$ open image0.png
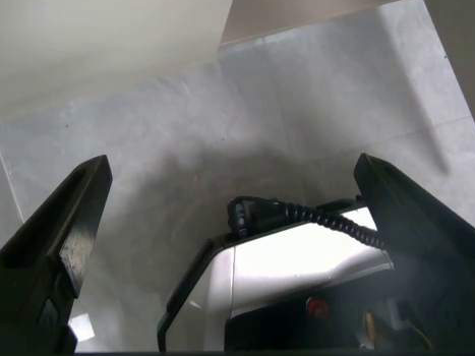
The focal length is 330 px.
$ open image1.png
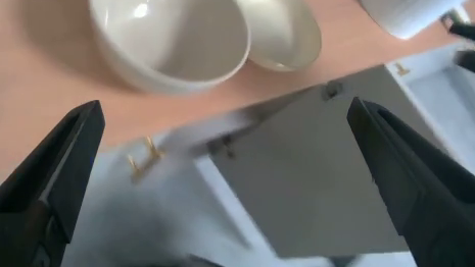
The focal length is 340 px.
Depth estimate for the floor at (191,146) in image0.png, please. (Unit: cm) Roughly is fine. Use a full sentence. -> Measured from the camera, the floor at (191,146) in image0.png is 63cm away.
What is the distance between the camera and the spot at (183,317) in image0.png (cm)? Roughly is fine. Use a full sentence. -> Along the camera's viewing axis, the spot at (183,317) in image0.png is 47cm out.
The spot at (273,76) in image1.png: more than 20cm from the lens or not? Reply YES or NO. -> YES
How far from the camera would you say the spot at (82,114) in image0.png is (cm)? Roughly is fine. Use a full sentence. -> Seen from the camera, the spot at (82,114) in image0.png lies at a depth of 59cm.
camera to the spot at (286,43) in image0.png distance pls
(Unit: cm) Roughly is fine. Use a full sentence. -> Looking through the camera, the spot at (286,43) in image0.png is about 65cm away.
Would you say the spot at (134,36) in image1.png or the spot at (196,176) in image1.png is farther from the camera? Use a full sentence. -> Depth comparison of the spot at (134,36) in image1.png and the spot at (196,176) in image1.png: the farther is the spot at (196,176) in image1.png.
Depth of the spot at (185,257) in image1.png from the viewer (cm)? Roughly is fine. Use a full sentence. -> The camera is separated from the spot at (185,257) in image1.png by 103cm.
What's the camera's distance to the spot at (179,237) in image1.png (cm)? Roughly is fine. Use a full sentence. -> The camera sees the spot at (179,237) in image1.png at a depth of 104cm.
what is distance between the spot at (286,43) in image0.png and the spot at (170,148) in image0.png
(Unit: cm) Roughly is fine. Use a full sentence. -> Taking depth into account, the spot at (286,43) in image0.png and the spot at (170,148) in image0.png are 30cm apart.
